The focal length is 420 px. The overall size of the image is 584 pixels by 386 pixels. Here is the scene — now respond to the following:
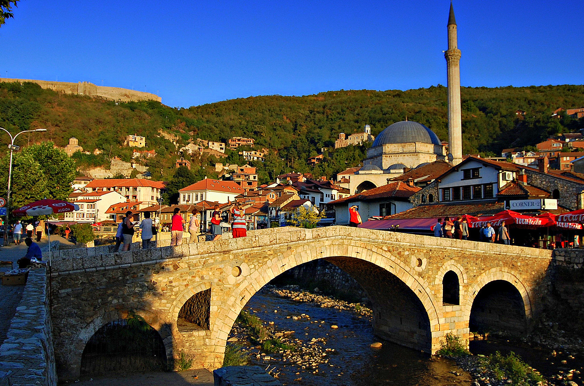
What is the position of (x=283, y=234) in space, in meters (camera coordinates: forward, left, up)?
(11.67, 0.25, -1.17)

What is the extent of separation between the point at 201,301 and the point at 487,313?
39.6 feet

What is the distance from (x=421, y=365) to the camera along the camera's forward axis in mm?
13109

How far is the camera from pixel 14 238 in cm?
2334

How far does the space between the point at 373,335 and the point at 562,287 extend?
7.27 metres

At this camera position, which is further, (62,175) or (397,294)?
(62,175)

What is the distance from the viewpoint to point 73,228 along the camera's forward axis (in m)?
34.3

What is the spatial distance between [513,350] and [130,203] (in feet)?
186

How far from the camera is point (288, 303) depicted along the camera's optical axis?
71.0 ft

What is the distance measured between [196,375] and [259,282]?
2.70 meters

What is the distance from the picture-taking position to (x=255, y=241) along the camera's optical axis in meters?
11.3

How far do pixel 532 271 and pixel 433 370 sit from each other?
6.00 m

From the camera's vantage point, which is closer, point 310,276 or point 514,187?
point 514,187

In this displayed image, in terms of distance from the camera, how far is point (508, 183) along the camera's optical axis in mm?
20969

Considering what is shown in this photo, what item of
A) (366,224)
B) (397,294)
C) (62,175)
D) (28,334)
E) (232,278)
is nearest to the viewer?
(28,334)

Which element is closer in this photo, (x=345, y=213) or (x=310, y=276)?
(x=310, y=276)

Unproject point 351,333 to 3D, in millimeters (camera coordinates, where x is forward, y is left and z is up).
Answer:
(16328, -2340, -5499)

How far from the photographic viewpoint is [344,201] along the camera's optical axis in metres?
32.0

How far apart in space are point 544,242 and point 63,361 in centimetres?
1768

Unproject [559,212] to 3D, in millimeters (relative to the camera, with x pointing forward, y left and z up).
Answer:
(17766, -11347, -830)

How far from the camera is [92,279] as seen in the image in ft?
30.8

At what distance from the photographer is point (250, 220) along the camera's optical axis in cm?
4762

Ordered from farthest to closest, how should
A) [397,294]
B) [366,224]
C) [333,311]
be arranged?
[366,224] → [333,311] → [397,294]
